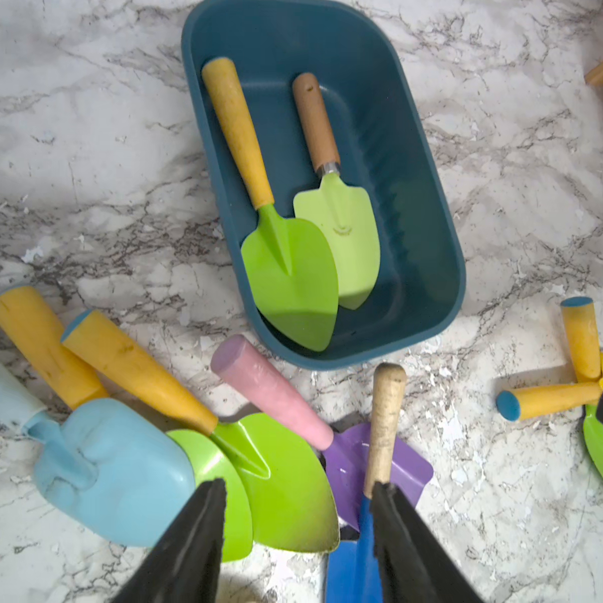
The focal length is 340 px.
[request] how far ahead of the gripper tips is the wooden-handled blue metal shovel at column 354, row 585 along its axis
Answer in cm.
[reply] Around 6.8 centimetres
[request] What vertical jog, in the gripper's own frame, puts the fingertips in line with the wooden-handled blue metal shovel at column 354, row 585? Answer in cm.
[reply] Down 18.4 centimetres
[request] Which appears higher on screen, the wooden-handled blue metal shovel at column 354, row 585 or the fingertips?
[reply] The fingertips
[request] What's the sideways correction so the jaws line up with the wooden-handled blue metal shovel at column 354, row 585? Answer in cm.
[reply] Right 4.1 centimetres
